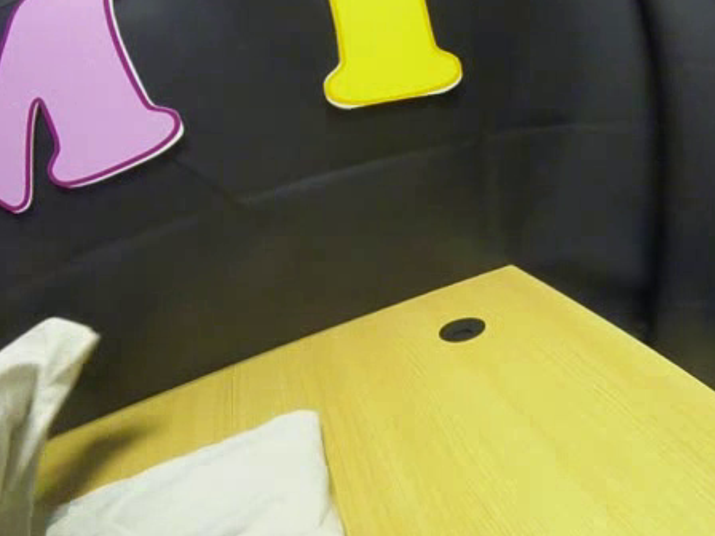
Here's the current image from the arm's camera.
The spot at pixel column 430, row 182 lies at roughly 64.8 cm from the camera.
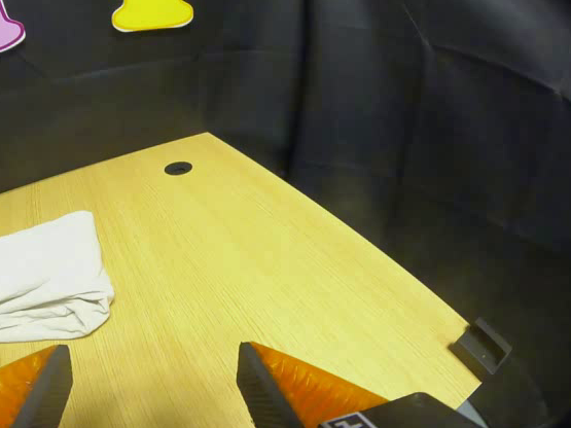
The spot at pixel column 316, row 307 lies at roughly 36.7 cm from the camera.
